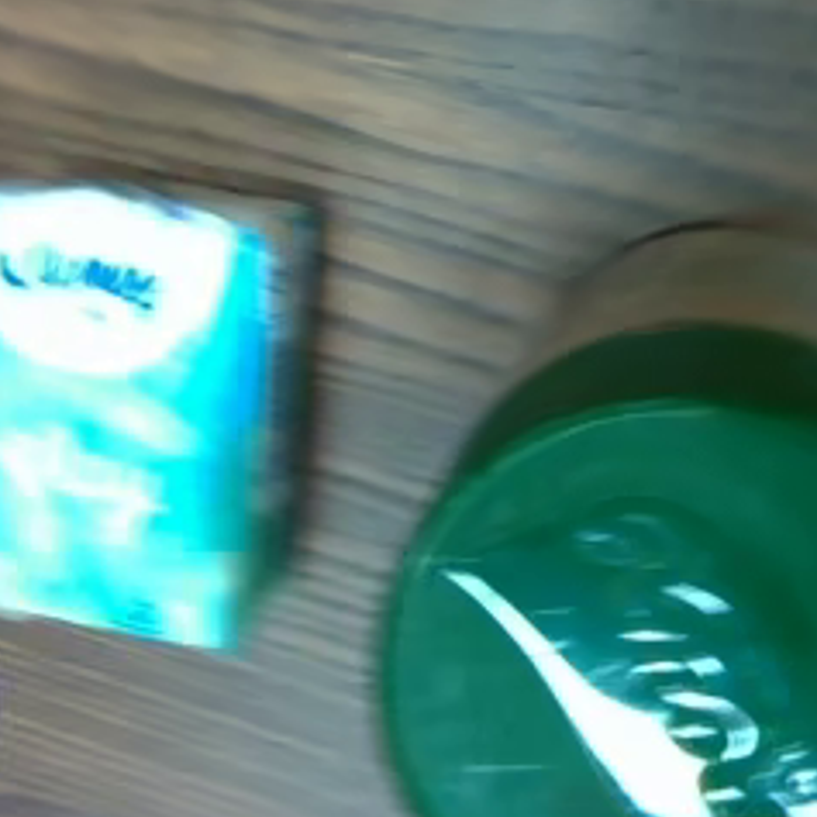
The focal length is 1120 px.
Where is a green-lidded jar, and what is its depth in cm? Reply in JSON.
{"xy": [718, 687], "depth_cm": 10.4}
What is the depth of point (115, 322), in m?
0.172
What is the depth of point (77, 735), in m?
0.226
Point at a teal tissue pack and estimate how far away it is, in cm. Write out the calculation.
Position in the image: (122, 491)
Edges: (112, 188), (120, 629)
Size in pixels = sqrt((120 - 112)^2 + (629 - 188)^2) = 441 px
Real size: about 7.3 cm
Depth = focal length * real size / size in pixels = 1120 * 7.3 / 441 = 18.5 cm
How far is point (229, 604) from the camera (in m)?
0.183
